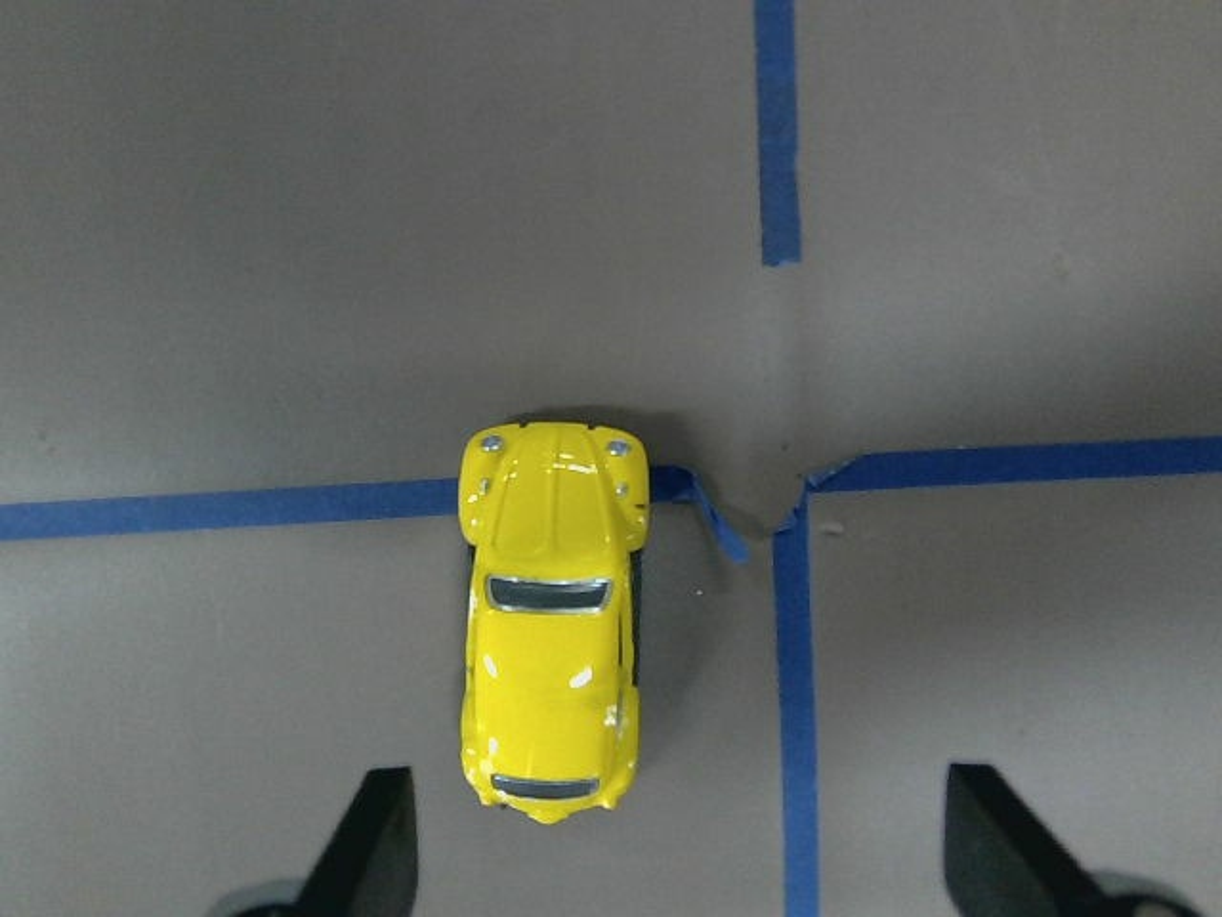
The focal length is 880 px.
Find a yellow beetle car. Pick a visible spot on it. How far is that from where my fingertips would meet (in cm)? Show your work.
Where the fingertips would meet: at (684, 779), depth ≈ 16.0 cm
Yellow beetle car: at (554, 495), depth ≈ 21.7 cm
Forward = object depth - fingertip depth = 21.7 - 16.0 = 5.7 cm
Right of the fingertips ≈ -2.8 cm
Down from the fingertips ≈ -4.9 cm
Total distance = √(forward² + right² + down²) = √(5.7² + (-2.8)² + (-4.9)²) = 8.0 cm
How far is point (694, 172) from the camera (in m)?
0.227
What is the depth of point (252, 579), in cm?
24.3
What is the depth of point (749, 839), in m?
0.257
